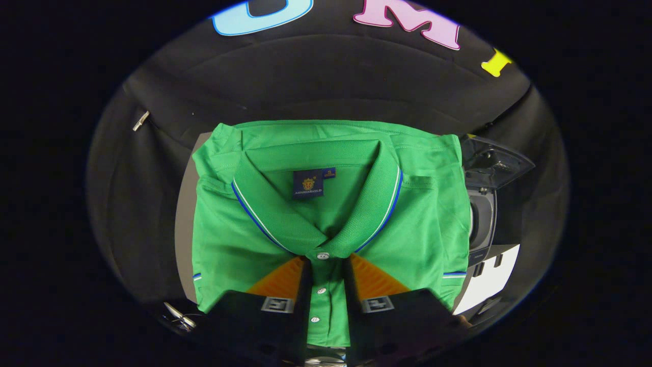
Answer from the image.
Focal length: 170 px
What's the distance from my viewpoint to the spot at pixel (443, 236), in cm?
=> 15.8 cm.
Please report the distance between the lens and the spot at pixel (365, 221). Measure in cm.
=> 14.7 cm.
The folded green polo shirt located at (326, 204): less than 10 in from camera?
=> Yes.
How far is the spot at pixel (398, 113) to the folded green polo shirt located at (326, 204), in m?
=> 0.671 m.
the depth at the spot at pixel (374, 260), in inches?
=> 5.5 in.
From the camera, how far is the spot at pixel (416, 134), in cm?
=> 21.3 cm.
